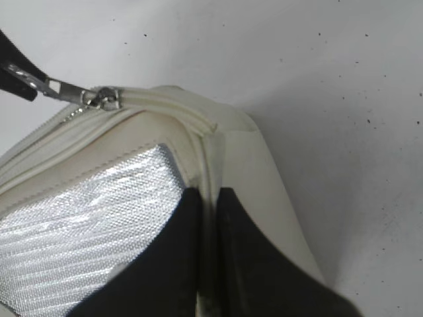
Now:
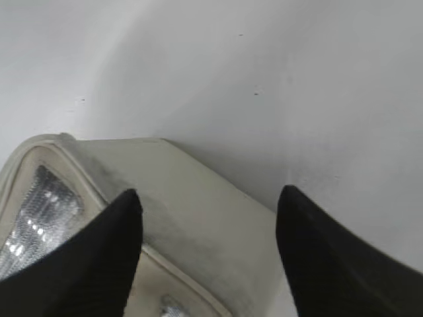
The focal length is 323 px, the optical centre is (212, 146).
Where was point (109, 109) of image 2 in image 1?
[189, 67]
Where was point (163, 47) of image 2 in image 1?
[292, 22]
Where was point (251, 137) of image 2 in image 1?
[354, 178]
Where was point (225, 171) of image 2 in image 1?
[304, 201]
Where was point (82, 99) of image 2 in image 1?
[159, 38]
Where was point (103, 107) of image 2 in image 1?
[182, 60]
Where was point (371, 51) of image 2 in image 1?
out of view
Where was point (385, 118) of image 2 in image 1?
out of view
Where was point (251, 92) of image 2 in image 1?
[379, 128]
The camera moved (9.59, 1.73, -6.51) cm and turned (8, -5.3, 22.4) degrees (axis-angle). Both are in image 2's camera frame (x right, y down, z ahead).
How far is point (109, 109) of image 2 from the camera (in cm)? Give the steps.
Match in image 1: (189, 67)
Lens distortion: small
Without the rotation = (189, 67) rotated by (-8, 5.3, -22.4) degrees = (199, 121)
Parallax in x = 199 - 109 = 90 px
Pixels from centre = 199 - 212 = -13 px
Depth = (focal length × move right - pixels from centre × move ahead) / parallax = (323 × 9.59 - (-13) × (-6.51)) / 90 = (3097.57 - 84.63) / 90 = 3012.94 / 90 = 33.5 cm
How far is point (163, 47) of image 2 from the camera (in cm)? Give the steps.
Match in image 1: (292, 22)
Lens distortion: small
Without the rotation = (292, 22) rotated by (-8, 5.3, -22.4) degrees = (275, 43)
Parallax in x = 275 - 163 = 112 px
Pixels from centre = 275 - 212 = 63 px
Depth = (focal length × move right - pixels from centre × move ahead) / parallax = (323 × 9.59 - 63 × (-6.51)) / 112 = (3097.57 - (-410.13)) / 112 = 3507.7 / 112 = 31.3 cm
